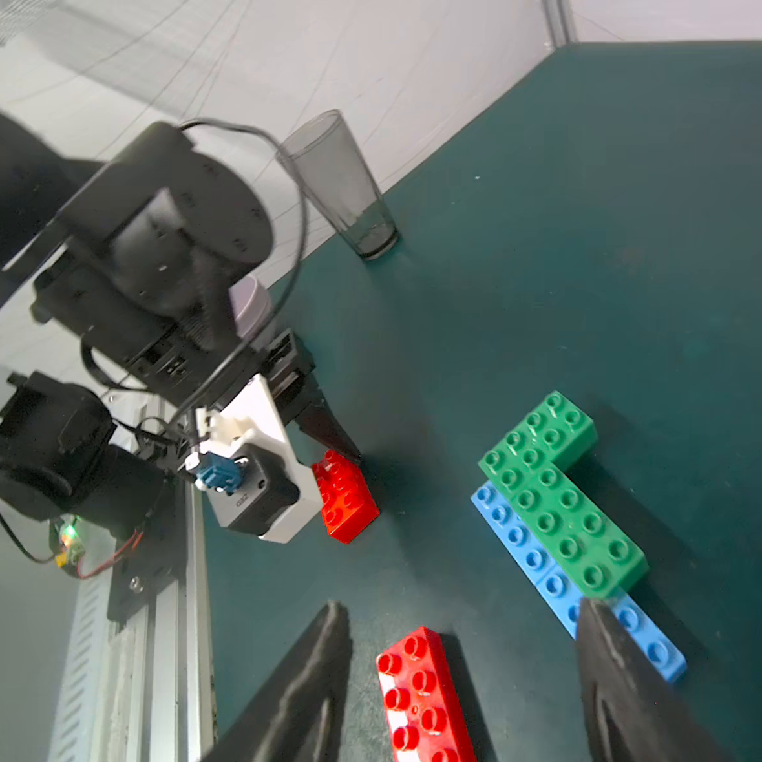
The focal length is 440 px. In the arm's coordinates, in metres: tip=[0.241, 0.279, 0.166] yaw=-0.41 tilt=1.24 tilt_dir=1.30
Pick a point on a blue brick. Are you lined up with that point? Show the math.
Blue brick: at (529, 553)
Going straight down, the gripper lands at: (575, 732)
Gap right in the image ≈ -0.007 m
Gap up in the image ≈ 0.070 m
Image right, in the arm's axes = (cos(yaw), sin(yaw)) = (cos(-0.41), sin(-0.41)) = (0.917, -0.399)
Image up, in the arm's axes = (-sin(yaw), cos(yaw)) = (0.399, 0.917)
Move = gap right × image right + gap up × image up = -0.007 × (0.917, -0.399) + 0.070 × (0.399, 0.917) = (0.022, 0.067) m
New position = tip + move = (0.241, 0.279) + (0.022, 0.067) = (0.263, 0.346) m
Length of the move = √(0.022² + 0.067²) = 0.071 m
Lined up (within 0.02 m)? 0.071 ≥ 0.02, so no
